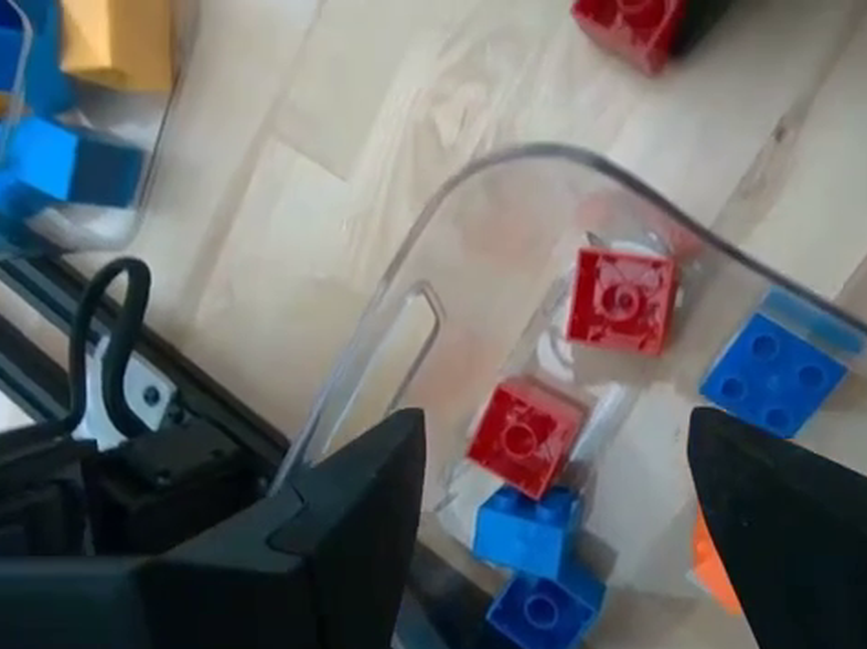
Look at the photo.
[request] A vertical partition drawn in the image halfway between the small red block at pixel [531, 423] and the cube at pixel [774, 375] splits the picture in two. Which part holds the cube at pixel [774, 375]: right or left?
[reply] Right
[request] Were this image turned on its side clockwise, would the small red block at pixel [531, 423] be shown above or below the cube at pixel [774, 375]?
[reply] Above
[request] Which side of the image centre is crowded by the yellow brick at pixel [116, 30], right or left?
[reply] Left
